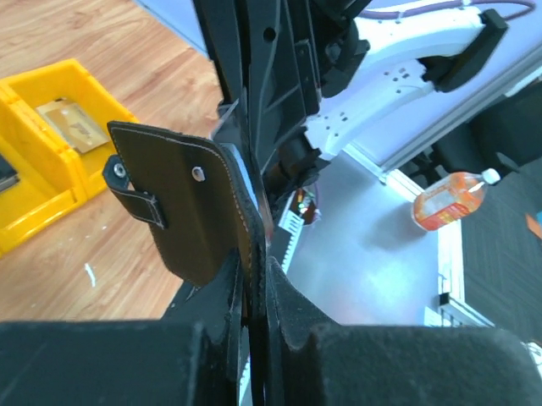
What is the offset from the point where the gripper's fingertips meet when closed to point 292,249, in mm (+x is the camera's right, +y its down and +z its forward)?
(46, 66, 531)

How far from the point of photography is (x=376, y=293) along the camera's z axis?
2.439 feet

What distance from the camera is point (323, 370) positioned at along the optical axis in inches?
1.25

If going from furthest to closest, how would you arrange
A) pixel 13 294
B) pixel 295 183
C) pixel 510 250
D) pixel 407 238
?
1. pixel 510 250
2. pixel 407 238
3. pixel 295 183
4. pixel 13 294

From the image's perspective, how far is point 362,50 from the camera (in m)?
0.369

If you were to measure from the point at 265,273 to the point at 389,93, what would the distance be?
0.501 m

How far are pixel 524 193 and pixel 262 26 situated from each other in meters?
4.483

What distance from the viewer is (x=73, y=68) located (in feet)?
1.713

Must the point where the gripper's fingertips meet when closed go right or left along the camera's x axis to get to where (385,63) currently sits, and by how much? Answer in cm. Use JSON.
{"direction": "right", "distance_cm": 13.6}

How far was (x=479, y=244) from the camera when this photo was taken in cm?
281.5

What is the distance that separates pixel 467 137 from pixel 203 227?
8.948ft

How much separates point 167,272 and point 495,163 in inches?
94.31

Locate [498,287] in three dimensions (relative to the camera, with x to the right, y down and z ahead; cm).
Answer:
(162.7, 60.5, 266.3)

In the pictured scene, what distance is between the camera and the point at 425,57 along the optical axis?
512mm

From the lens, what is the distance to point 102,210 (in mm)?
519

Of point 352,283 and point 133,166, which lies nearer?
point 133,166

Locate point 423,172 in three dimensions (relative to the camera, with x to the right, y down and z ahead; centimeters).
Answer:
(104.5, -21.2, 254.9)

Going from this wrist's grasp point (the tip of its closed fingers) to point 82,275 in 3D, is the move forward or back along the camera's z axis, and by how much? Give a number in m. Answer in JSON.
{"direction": "forward", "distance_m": 0.315}

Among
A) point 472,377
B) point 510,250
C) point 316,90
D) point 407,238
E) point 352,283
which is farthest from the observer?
point 510,250

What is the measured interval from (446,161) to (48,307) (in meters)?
2.272

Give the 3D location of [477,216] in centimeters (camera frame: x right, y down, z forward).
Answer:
(167.2, 11.4, 302.5)

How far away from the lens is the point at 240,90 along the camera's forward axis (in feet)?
0.720

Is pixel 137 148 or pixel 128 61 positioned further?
pixel 128 61

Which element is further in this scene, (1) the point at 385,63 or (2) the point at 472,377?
(1) the point at 385,63

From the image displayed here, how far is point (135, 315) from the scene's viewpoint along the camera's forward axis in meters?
0.476

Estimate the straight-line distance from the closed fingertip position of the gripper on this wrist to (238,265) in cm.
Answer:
3.0

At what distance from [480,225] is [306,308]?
10.984 ft
